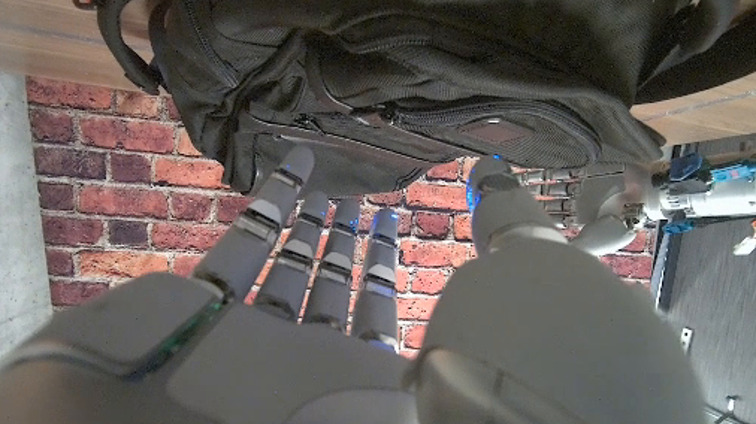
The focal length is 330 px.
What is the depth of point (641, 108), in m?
0.54
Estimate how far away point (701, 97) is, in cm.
47.7
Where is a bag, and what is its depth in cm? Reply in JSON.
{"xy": [404, 69], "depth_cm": 15.7}
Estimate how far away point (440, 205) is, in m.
0.86
